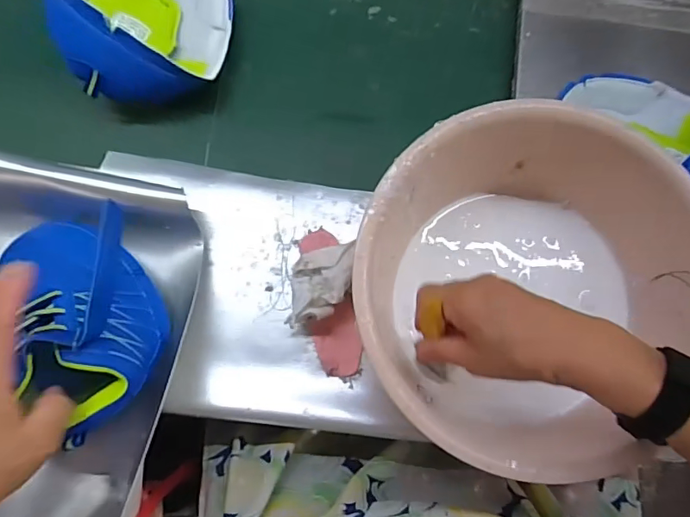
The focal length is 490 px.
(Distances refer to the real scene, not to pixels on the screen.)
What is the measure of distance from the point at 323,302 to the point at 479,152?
20.0cm

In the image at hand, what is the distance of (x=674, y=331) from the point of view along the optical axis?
1.322ft

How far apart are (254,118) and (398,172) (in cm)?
25.9

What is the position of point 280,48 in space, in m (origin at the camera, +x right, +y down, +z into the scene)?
(-0.071, -0.243, 0.620)

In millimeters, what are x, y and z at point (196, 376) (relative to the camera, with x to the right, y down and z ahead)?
(-143, 118, 489)

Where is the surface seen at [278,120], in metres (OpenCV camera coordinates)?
(-0.073, -0.157, 0.602)

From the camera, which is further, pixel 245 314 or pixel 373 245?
pixel 245 314

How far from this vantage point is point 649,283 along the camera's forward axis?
44.4 cm

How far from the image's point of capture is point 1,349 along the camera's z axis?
0.35 meters

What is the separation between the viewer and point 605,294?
47.7cm

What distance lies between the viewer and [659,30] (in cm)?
56.3

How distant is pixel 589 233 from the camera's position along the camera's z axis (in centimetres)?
49.1

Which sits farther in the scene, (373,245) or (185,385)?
(185,385)

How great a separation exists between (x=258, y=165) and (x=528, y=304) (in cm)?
37.1

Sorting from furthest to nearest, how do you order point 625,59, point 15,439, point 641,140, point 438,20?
point 438,20, point 625,59, point 641,140, point 15,439

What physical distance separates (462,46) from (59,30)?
42.1 centimetres

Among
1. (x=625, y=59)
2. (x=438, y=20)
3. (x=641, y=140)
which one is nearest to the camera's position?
(x=641, y=140)

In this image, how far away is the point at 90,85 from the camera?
55.9 centimetres

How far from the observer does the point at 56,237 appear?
19.51 inches

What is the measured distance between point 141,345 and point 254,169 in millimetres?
236

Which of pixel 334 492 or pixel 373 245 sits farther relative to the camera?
pixel 334 492

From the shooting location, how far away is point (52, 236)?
496 mm

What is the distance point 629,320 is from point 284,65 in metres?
0.48
